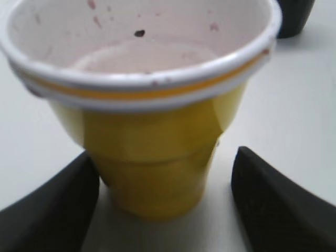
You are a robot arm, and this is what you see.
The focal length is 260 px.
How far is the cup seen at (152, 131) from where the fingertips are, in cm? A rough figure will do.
approx. 6 centimeters
